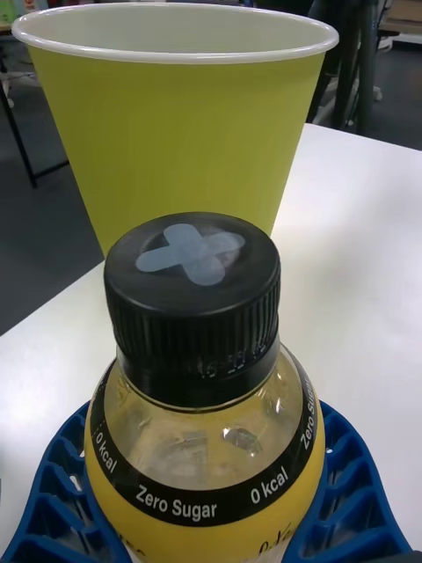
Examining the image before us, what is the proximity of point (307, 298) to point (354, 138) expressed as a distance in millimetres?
498

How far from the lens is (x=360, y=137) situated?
2.326 feet

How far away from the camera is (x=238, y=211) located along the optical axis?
0.821ft

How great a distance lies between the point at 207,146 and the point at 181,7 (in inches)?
7.13

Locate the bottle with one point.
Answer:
(202, 423)

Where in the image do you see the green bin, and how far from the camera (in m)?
(177, 123), 0.186 m

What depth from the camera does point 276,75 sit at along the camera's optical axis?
18.0 centimetres

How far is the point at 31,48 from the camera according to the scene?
183mm

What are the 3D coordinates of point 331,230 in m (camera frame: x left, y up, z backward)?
(-0.162, 0.070, -0.461)

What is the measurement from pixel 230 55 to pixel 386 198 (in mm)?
452

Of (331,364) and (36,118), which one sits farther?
(36,118)

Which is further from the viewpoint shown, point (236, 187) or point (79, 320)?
point (79, 320)

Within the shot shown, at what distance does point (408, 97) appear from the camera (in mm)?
3691

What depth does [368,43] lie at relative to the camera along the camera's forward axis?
951mm

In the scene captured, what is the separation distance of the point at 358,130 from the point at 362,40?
23.5 cm

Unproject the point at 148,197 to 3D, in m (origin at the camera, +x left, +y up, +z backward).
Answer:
(0.041, 0.057, -0.228)

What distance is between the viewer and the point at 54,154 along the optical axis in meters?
2.12

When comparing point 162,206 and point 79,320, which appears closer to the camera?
point 162,206

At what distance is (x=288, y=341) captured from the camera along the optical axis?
1.069 ft
